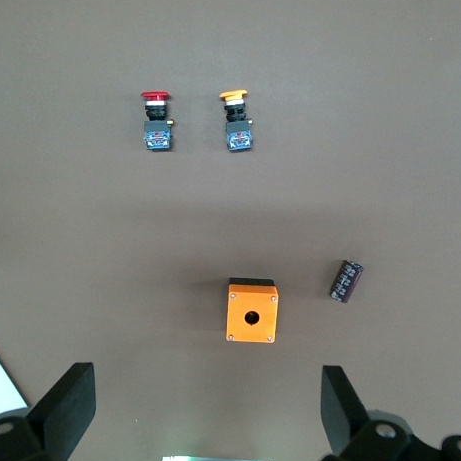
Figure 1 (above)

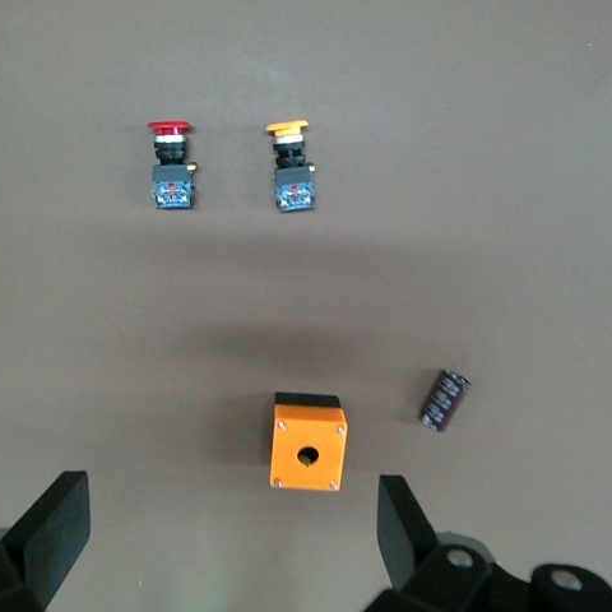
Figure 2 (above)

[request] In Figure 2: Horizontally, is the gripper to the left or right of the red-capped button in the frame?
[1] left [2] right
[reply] 2
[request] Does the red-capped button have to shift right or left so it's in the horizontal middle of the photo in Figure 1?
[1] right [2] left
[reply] 1
